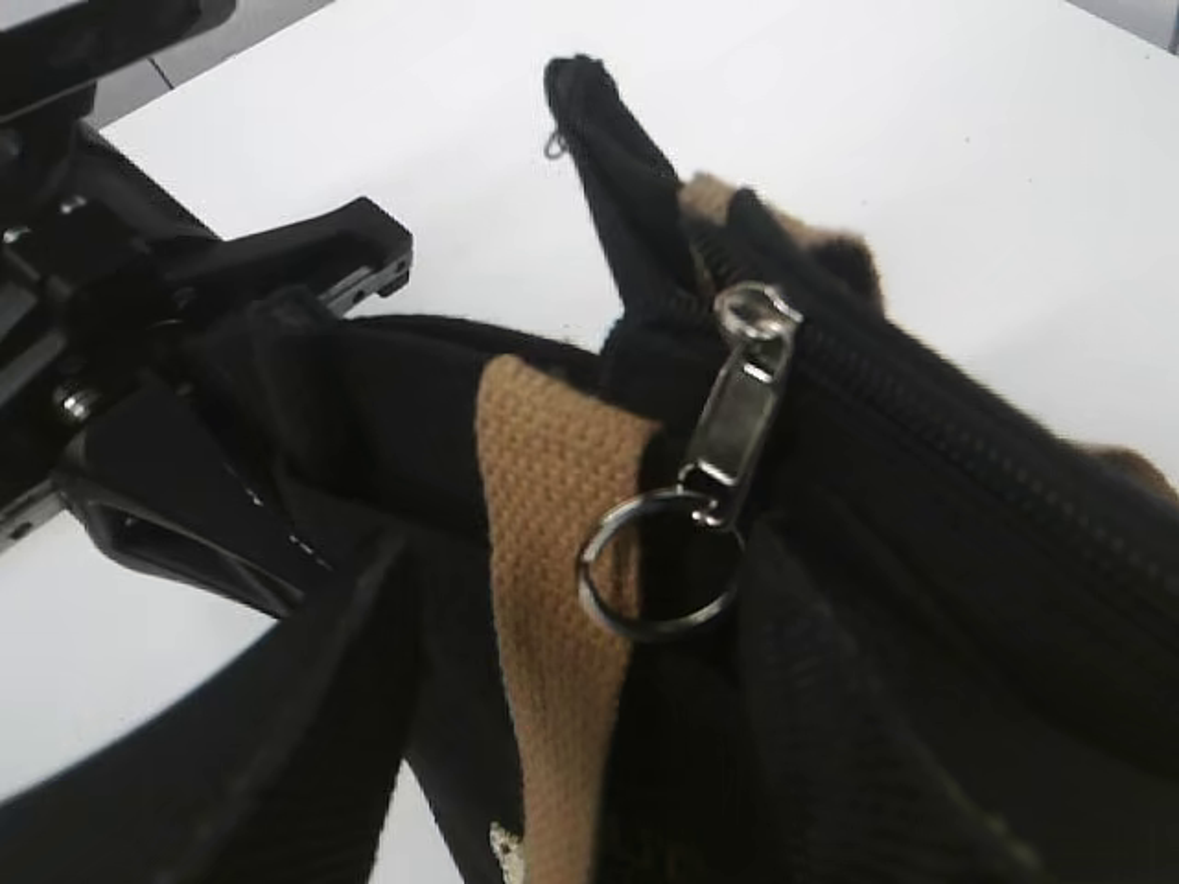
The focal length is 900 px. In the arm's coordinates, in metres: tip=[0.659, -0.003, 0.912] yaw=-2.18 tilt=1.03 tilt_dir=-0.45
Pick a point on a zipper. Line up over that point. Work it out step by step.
Zipper: pixel (728, 424)
Spot straight below the gripper: (585, 598)
Error right in the image ≈ 0.023 m
Error up in the image ≈ 0.010 m
Image right, in the arm's axes = (cos(yaw), sin(yaw)) = (cos(-2.18), sin(-2.18)) = (-0.572, -0.820)
Image up, in the arm's axes = (-sin(yaw), cos(yaw)) = (0.820, -0.572)
Move = error right × image right + error up × image up = 0.023 × (-0.572, -0.820) + 0.010 × (0.820, -0.572) = (-0.005, -0.025) m
Target = tip + move = (0.659, -0.003) + (-0.005, -0.025) = (0.654, -0.028) m
Length of the move = √((-0.005)² + (-0.025)²) = 0.025 m
Lined up to begin with (within 0.02 m)? 0.025 ≥ 0.02, so no
